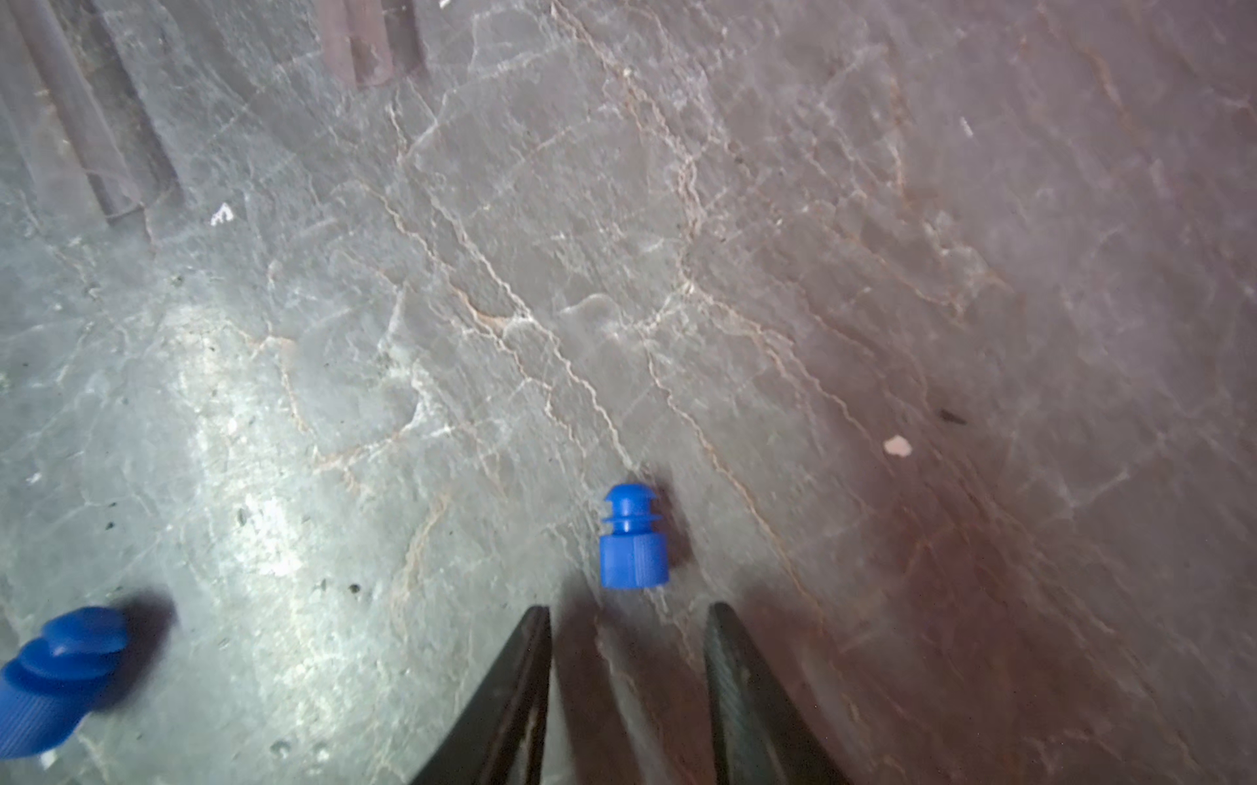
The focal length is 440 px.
### Along the viewing direction, how far away is the blue stopper at (635, 551)?
A) 5 in B) 4 in
B

